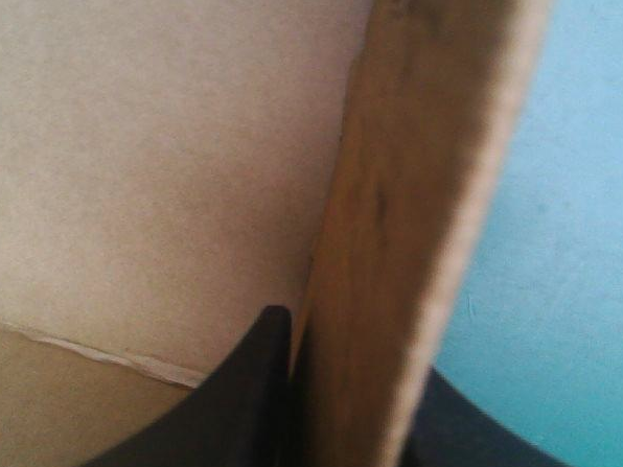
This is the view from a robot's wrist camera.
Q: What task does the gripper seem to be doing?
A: Possibly handling a cardboard box
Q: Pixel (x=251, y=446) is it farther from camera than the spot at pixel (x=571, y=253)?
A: nope
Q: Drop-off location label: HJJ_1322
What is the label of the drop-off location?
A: HJJ_1322
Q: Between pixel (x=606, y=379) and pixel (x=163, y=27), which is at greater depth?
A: pixel (x=606, y=379)
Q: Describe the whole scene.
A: This is a close-up of brown cardboard, with a blurry upright edge running down the middle and a pale seam at the lower left. A smooth blue surface fills the right side. Dark, out-of-focus shapes, likely the gripper's fingers, come up from the bottom edge.
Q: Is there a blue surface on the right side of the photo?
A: Yes
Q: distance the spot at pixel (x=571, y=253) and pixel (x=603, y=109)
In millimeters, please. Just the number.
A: 44
